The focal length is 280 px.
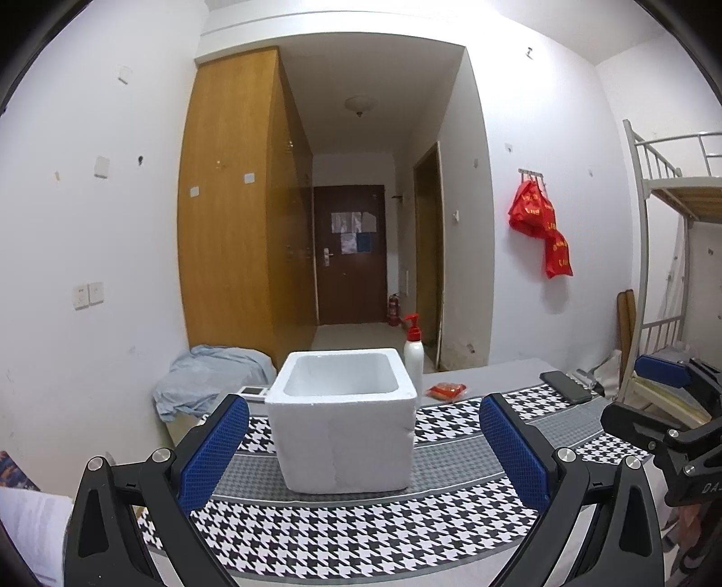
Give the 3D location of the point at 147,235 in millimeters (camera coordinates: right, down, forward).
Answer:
(-1098, -401, 1058)

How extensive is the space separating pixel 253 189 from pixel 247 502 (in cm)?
148.9

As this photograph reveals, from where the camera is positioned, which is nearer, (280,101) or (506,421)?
(506,421)

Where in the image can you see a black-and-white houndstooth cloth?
(342, 537)

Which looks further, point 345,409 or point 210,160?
point 210,160

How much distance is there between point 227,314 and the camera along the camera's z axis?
1494mm

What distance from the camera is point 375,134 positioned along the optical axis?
9.747 feet

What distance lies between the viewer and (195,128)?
1.209 metres

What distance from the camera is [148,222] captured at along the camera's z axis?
3.451 ft

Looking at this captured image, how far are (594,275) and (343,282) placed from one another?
3.236 metres

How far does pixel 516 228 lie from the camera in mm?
1362

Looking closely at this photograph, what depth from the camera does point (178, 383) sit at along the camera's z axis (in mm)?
1134

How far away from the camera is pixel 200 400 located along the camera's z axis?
3.468 feet

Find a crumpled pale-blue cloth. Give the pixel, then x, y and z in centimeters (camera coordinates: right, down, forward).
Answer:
(208, 379), at (-76.4, 32.2, 119.4)

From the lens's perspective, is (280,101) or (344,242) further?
(344,242)

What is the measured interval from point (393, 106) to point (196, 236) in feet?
7.327

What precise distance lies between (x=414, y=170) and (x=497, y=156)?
5.307 ft

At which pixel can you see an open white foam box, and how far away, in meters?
(342, 428), 0.306 meters

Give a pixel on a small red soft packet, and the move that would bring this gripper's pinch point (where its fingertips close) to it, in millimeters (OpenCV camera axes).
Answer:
(446, 390), offset (186, 136, 454)

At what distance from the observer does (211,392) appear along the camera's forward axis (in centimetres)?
109.0

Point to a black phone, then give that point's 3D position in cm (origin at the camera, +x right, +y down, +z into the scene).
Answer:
(566,387), at (50.0, 17.9, 53.3)

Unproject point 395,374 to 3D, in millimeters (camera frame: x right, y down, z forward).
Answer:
(44, 82, 372)
